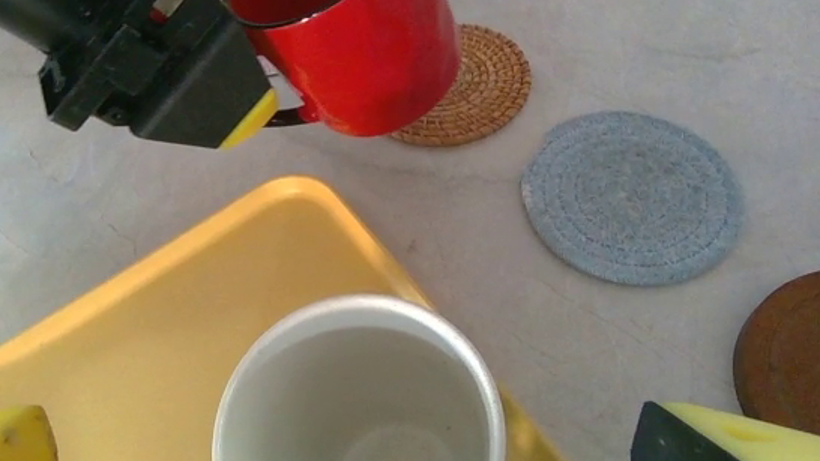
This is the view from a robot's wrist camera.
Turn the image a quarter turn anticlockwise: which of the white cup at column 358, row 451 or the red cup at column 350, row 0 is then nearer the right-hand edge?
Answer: The white cup
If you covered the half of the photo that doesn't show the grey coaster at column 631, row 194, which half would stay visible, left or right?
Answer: Right
